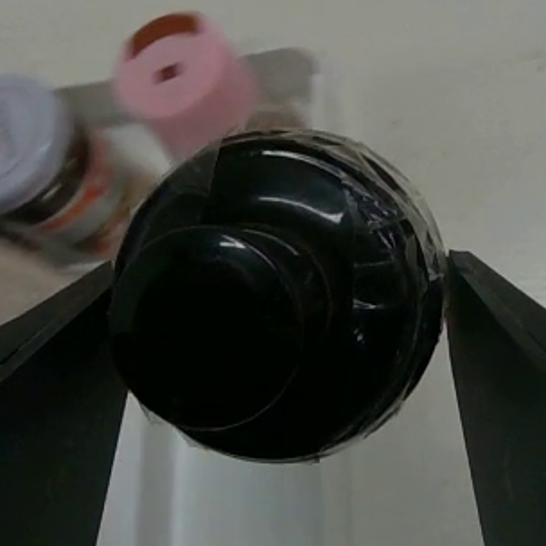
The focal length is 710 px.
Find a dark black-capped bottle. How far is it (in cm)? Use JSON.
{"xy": [279, 308], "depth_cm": 10.0}
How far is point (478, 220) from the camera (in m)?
0.326
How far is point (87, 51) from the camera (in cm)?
43.3
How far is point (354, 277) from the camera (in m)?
0.118
